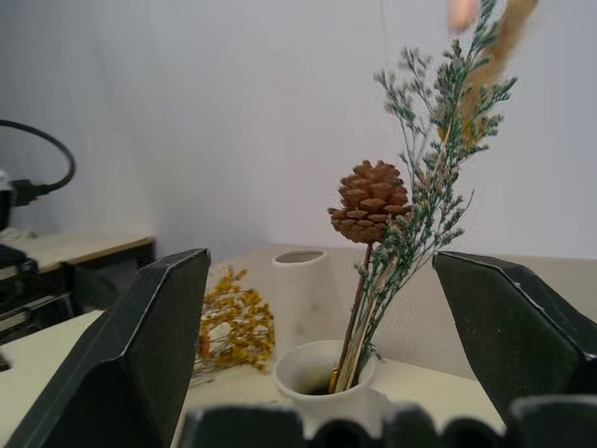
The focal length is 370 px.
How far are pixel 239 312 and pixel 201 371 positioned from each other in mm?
83

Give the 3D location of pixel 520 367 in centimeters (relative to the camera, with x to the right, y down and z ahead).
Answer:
(4.3, 2.7, 6.9)

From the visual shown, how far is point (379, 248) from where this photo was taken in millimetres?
175

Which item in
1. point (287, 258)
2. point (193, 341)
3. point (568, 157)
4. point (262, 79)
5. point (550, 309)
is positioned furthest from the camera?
point (262, 79)

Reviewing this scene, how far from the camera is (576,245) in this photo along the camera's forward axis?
0.56 metres

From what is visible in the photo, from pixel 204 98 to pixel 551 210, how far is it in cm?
85.9

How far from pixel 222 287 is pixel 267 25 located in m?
0.65

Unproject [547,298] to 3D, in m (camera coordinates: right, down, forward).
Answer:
(0.046, 0.014, 0.067)

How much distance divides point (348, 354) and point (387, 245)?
0.217ft

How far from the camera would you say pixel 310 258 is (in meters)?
0.38

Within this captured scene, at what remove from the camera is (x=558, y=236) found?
57.8cm

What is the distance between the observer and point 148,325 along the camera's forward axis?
63 mm

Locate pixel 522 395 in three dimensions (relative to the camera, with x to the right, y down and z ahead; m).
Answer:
(0.043, 0.033, 0.069)

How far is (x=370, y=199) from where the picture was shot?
17.7 centimetres

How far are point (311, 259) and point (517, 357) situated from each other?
1.008ft

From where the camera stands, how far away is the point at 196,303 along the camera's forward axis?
0.291 ft

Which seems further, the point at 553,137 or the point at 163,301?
the point at 553,137

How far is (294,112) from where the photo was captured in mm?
839

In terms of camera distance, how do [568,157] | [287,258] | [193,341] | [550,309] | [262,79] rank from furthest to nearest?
[262,79], [568,157], [287,258], [193,341], [550,309]

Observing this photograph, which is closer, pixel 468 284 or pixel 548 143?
pixel 468 284

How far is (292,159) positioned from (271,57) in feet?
0.77

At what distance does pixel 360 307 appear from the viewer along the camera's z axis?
0.19m
